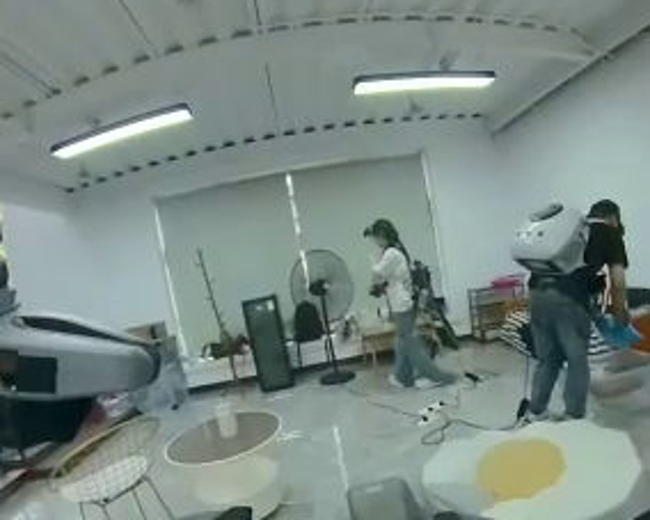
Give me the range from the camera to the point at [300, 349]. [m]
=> 3.982 m or so.
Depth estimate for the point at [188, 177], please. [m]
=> Roughly 4.218 m from the viewpoint.
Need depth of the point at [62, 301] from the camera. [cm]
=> Maybe 401.4 cm.
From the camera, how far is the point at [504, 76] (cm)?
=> Depth: 322.9 cm.
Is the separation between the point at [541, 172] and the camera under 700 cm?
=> Yes.
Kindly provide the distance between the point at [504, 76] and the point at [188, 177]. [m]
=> It comes to 3.656 m.
